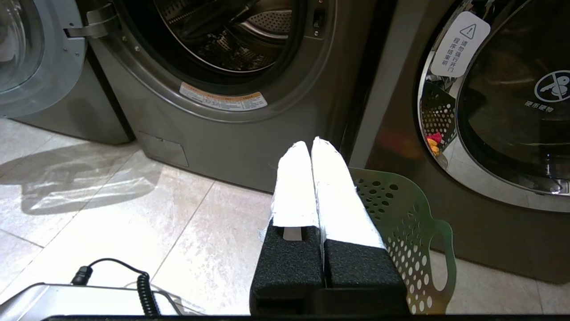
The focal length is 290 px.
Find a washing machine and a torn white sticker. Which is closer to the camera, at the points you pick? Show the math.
Washing machine: pixel (466, 125), depth ~ 52.9 cm
Torn white sticker: pixel (470, 29), depth ~ 42.0 cm
Comparison: 42.0 < 52.9
Closer to the camera: torn white sticker
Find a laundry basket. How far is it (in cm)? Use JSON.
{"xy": [394, 201], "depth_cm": 68.0}
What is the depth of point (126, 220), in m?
0.90
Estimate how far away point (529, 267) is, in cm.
74.5
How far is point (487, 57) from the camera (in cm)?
44.0
